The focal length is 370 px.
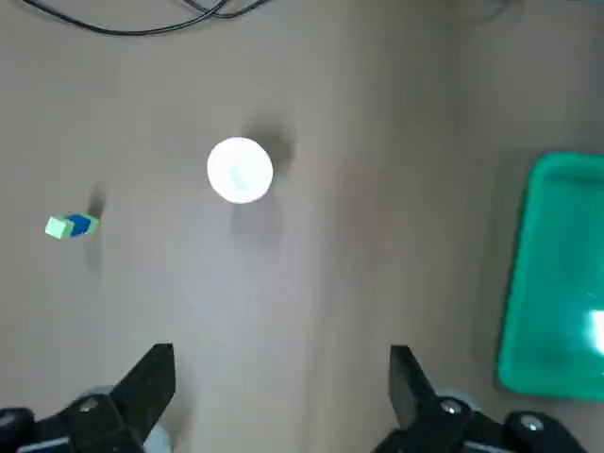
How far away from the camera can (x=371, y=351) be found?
53.5 centimetres

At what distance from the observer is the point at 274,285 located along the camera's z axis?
0.526m

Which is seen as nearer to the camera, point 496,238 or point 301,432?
point 496,238

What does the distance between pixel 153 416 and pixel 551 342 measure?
58.5 centimetres

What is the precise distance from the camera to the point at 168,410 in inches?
21.75

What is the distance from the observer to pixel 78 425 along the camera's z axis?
8.8 centimetres

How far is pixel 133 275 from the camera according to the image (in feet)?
1.734

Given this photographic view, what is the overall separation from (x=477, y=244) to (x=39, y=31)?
668 mm

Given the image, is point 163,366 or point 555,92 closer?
point 163,366

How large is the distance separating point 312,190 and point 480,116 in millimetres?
248

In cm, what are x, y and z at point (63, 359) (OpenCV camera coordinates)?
(-36.1, 19.2, 54.6)

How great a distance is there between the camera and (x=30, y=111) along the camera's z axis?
50.4cm

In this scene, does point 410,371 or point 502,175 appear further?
point 502,175

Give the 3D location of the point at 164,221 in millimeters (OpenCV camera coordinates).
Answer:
(-197, -15, 519)

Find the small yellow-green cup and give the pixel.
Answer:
[239, 171]

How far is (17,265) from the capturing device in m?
0.530

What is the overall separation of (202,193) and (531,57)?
1.578ft

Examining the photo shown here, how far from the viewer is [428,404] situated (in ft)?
0.329
